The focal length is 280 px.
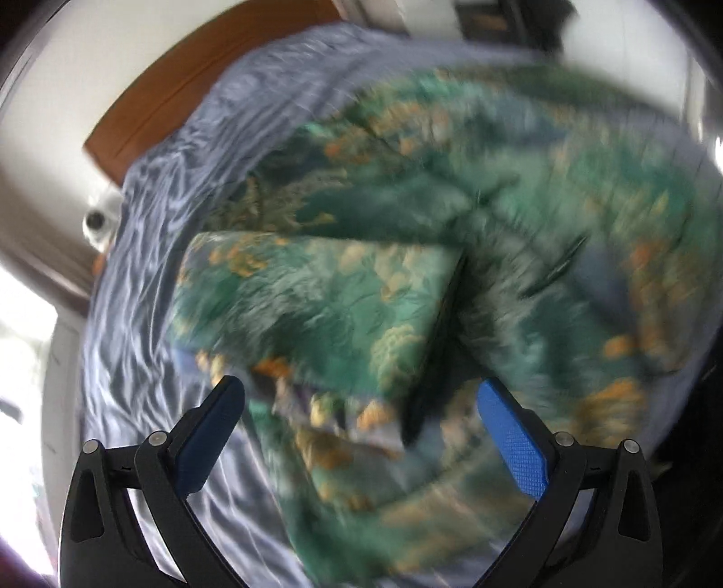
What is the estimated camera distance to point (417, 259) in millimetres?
197

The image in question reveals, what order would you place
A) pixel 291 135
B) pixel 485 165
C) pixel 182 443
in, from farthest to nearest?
pixel 291 135 > pixel 485 165 > pixel 182 443

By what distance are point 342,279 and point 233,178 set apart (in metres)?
0.42

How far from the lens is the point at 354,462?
15.9 cm

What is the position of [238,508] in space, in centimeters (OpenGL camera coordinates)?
(-11.2, -19.3, -18.5)

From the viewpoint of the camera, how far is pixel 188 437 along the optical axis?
6.8cm

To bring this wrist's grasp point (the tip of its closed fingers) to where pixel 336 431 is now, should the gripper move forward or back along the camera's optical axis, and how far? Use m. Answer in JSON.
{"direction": "forward", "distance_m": 0.030}

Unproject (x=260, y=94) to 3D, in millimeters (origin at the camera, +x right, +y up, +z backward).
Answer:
(-443, 910, -934)

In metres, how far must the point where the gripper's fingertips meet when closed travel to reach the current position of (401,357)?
0.04

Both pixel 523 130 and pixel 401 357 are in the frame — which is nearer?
pixel 401 357

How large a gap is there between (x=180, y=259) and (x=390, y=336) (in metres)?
0.41

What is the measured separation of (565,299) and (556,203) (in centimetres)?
9.7

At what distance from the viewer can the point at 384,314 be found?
0.593 ft

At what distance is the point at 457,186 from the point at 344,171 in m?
0.15

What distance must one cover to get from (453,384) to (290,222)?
25.1cm

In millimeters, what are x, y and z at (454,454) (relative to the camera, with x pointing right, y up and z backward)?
(56, -93, -142)

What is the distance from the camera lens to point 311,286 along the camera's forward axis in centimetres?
22.1

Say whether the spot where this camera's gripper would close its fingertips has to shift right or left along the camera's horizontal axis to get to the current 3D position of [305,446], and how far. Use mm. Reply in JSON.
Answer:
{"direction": "left", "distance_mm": 38}

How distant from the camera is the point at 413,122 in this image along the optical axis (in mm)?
331

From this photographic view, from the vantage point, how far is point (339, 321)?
19.3 cm

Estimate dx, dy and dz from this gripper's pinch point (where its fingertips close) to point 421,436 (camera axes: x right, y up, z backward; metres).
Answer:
(0.038, -0.049, -0.022)

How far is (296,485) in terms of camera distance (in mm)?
161

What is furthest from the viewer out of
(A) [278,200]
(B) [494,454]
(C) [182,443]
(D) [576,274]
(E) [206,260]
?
(A) [278,200]

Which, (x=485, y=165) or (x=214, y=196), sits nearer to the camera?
(x=485, y=165)

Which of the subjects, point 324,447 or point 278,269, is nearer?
point 324,447

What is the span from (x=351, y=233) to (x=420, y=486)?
22.1 centimetres

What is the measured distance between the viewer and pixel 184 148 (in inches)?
38.23
